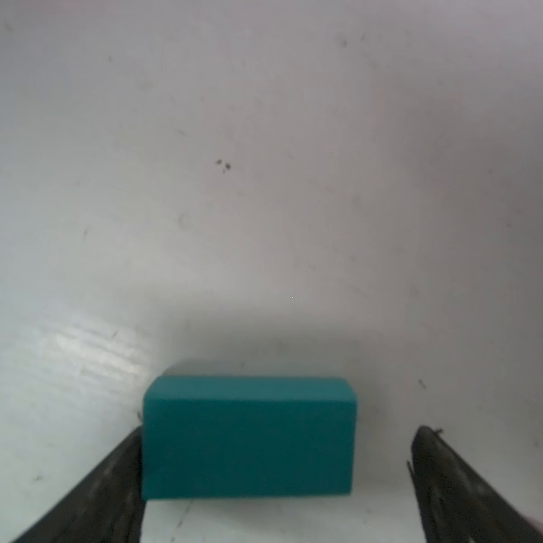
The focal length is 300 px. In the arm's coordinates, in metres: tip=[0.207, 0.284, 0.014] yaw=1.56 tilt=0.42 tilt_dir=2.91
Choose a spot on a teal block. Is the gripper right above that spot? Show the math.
Teal block: at (249, 434)
Spot straight below the gripper: (290, 446)
Error right in the image ≈ -0.013 m
Error up in the image ≈ 0.009 m
Image right, in the arm's axes = (cos(yaw), sin(yaw)) = (cos(1.56), sin(1.56)) = (0.011, 1.000)
Image up, in the arm's axes = (-sin(yaw), cos(yaw)) = (-1.000, 0.011)
Move = error right · image right + error up · image up = -0.013 · (0.011, 1.000) + 0.009 · (-1.000, 0.011) = (-0.009, -0.013) m
New position = tip + move = (0.207, 0.284) + (-0.009, -0.013) = (0.198, 0.271) m
Length of the move = √((-0.009)² + (-0.013)²) = 0.016 m
Lined up (within 0.02 m)? 0.016 < 0.02, so yes
